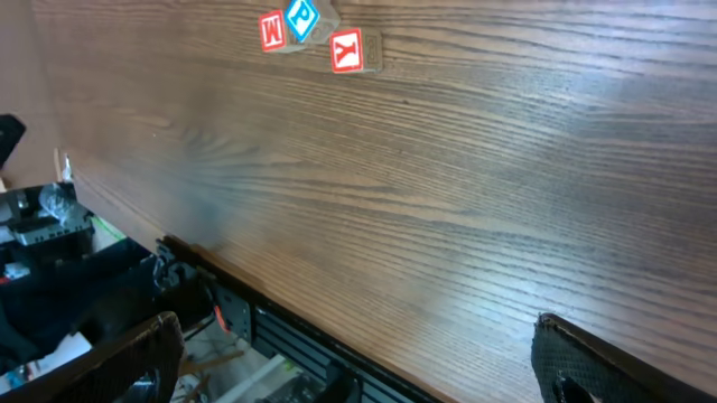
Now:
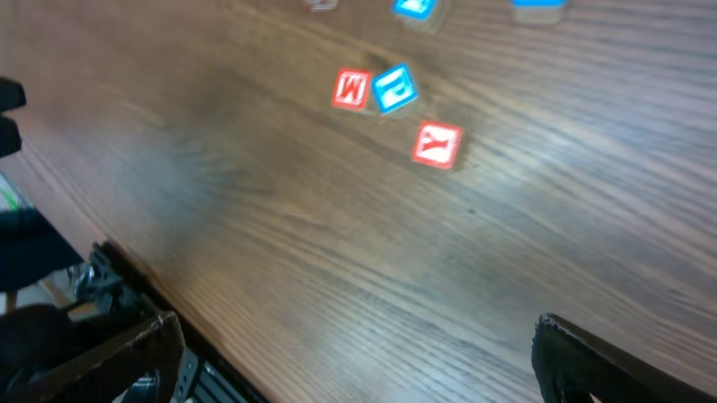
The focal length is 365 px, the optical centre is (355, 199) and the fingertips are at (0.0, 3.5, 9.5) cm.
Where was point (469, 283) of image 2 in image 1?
[423, 167]
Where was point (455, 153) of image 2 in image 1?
[362, 52]
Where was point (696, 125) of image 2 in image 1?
out of view
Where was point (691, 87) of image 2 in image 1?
out of view
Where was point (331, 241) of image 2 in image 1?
[310, 172]
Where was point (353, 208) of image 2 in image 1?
[317, 137]
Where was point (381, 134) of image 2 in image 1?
[317, 63]
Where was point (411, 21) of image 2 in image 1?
out of view
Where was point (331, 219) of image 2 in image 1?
[305, 154]
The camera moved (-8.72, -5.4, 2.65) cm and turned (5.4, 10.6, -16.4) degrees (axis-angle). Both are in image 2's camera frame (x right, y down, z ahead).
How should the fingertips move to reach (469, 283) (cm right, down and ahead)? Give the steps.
Match in image 1: (423, 167)
Lens distortion: small
Without the rotation = (423, 167) rotated by (-5.4, -10.6, 16.4) degrees = (357, 212)
Shift in x = 357 − 469 = -112 px
Pixels from centre = 357 − 355 = 2 px
Depth = (focal length × move right − pixels from centre × move ahead) ÷ shift = (365 × (-8.72) − 2 × 2.65) ÷ (-112) = (-3182.8 − 5.3) ÷ (-112) = -3188.1 ÷ (-112) = 28.5 cm
Right of the camera = (x − centre x) × depth ÷ focal length = (469 − 355) × 28.5 ÷ 365 = 8.9 cm
Down from the camera = (y − centre y) × depth ÷ focal length = (283 − 199) × 28.5 ÷ 365 = 6.6 cm
Offset = (right, down, depth) − fingertips = (8.9, 6.6, 28.5) − (0.0, 3.5, 9.5) = (8.9, 3.1, 19.0) cm
Would closing now pinch that exact spot? no
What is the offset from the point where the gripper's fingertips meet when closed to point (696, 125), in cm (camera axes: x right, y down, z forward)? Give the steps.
Match in image 1: out of view, so can't triangulate
Depth by eye ≈ 21.5 cm
Right of the camera ≈ 20.4 cm
Down from the camera ≈ -4.4 cm
Offset = (right, down, depth) − fingertips = (20.4, -4.4, 21.5) − (0.0, 3.5, 9.5) = (20.4, -7.9, 12.0) cm
Would closing now pinch that exact spot? no
